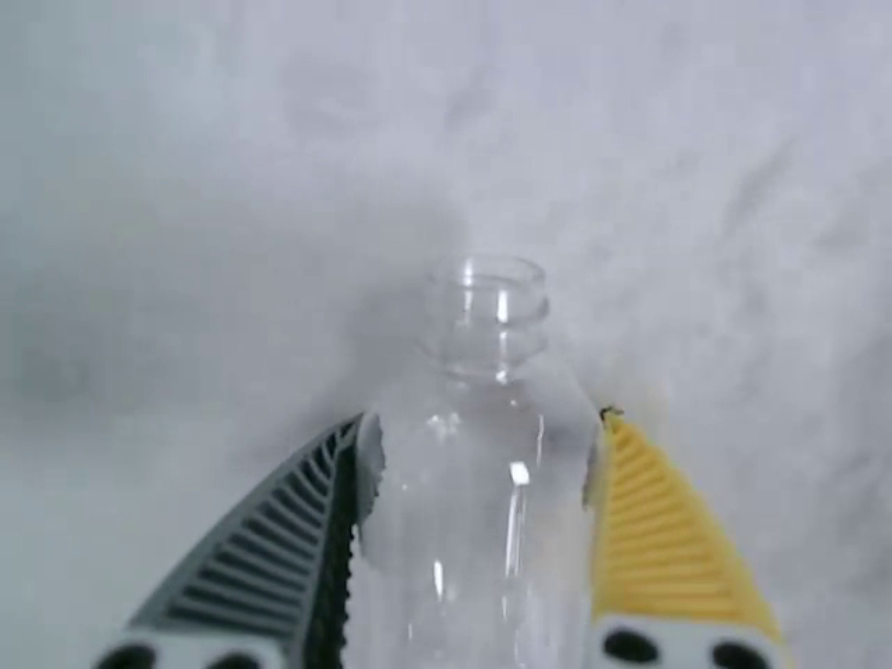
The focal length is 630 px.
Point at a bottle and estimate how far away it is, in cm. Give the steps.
Location: (475, 453)
Endpoints: (358, 459), (591, 469)
Span in pixels = sqrt((591 - 358)^2 + (469 - 459)^2) = 233 px
True span: about 4.4 cm
Distance from the camera = focal length * true span / span in pixels = 630 * 4.4 / 233 = 11.9 cm
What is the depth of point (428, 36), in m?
0.10
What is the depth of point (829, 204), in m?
0.11
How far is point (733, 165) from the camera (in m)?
0.11
